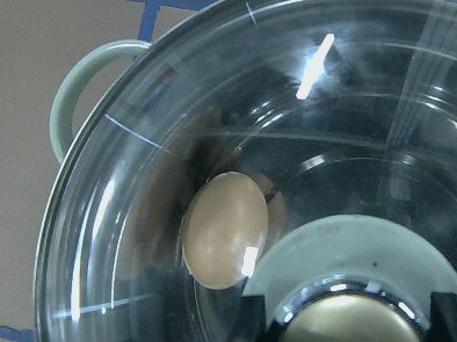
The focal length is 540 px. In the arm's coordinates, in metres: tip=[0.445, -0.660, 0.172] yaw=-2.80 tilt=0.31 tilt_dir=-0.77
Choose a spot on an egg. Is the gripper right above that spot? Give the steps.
Egg: at (225, 222)
Where the gripper would land: (345, 323)
Error right in the image ~ -0.065 m
Error up in the image ~ 0.031 m
Image right, in the arm's axes = (cos(yaw), sin(yaw)) = (cos(-2.80), sin(-2.80)) = (-0.942, -0.335)
Image up, in the arm's axes = (-sin(yaw), cos(yaw)) = (0.335, -0.942)
Move = error right * image right + error up * image up = -0.065 * (-0.942, -0.335) + 0.031 * (0.335, -0.942) = (0.072, -0.007) m
Target = tip + move = (0.445, -0.660) + (0.072, -0.007) = (0.517, -0.667) m
Distance to move = sqrt(0.072**2 + (-0.007)**2) = 0.072 m
Lined up (within 0.02 m)? 0.072 >= 0.02, so no
